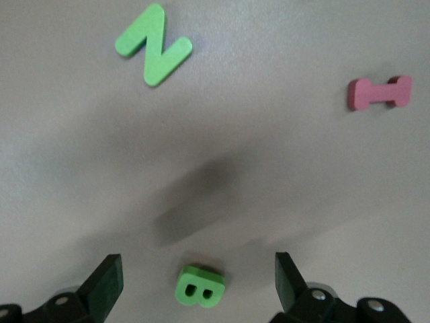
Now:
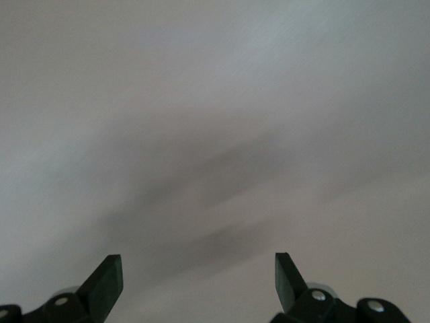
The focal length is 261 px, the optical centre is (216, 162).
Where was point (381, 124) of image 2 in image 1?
out of view
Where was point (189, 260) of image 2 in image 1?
out of view
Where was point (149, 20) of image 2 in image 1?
out of view
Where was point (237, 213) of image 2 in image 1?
out of view
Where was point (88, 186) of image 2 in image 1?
out of view
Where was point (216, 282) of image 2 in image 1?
out of view
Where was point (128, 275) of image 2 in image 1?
out of view
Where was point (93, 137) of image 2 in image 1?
out of view
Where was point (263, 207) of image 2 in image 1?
out of view
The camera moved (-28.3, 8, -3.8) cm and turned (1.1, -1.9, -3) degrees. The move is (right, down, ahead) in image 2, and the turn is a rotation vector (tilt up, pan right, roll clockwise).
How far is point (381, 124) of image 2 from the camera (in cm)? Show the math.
Same point in image 1: out of view, so can't triangulate
Depth by eye ≈ 20.7 cm
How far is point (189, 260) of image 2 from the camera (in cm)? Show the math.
Same point in image 1: out of view, so can't triangulate
Depth by eye ≈ 23.7 cm
